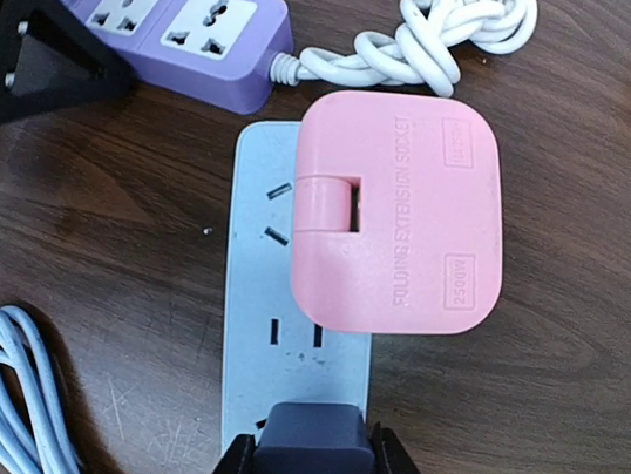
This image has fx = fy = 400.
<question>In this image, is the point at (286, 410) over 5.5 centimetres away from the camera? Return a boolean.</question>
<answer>true</answer>
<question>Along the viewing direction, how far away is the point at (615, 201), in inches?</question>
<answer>6.6 inches</answer>
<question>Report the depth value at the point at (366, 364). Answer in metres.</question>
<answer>0.112 metres</answer>
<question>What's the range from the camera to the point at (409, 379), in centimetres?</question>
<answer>15.7 centimetres</answer>
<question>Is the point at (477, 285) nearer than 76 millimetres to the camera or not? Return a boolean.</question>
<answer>false</answer>
